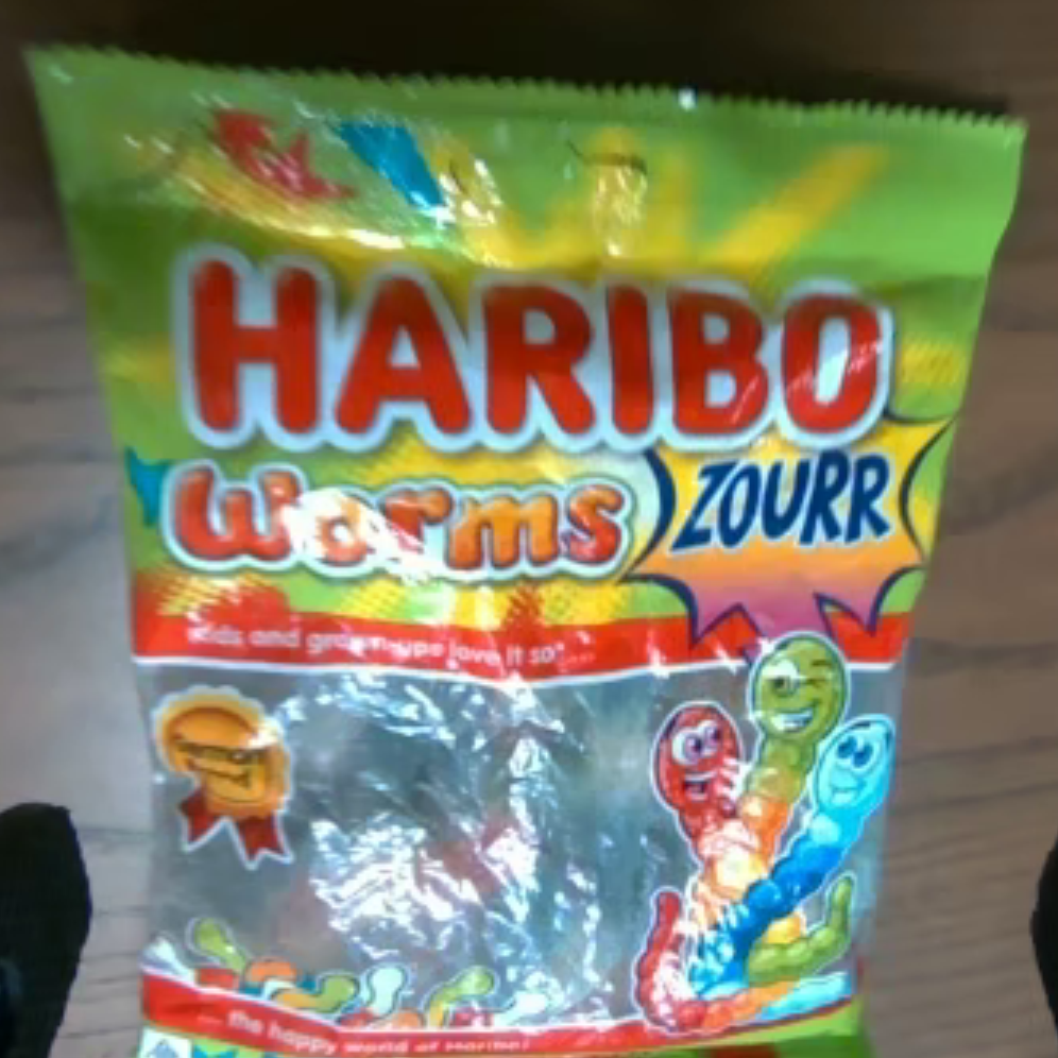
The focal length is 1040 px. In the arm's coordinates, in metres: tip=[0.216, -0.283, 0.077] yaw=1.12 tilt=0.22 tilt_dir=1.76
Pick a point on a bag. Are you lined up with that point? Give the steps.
Bag: at (527, 530)
Spot straight below the gripper: (474, 601)
Error right in the image ~ 0.007 m
Error up in the image ~ 0.010 m
Image right, in the arm's axes = (cos(yaw), sin(yaw)) = (cos(1.12), sin(1.12)) = (0.436, 0.900)
Image up, in the arm's axes = (-sin(yaw), cos(yaw)) = (-0.900, 0.436)
Move = error right * image right + error up * image up = 0.007 * (0.436, 0.900) + 0.010 * (-0.900, 0.436) = (-0.006, 0.011) m
Goal = tip + move = (0.216, -0.283) + (-0.006, 0.011) = (0.210, -0.272) m
Distance to move = sqrt((-0.006)**2 + 0.011**2) = 0.013 m
Lined up (within 0.02 m)? 0.013 < 0.02, so yes
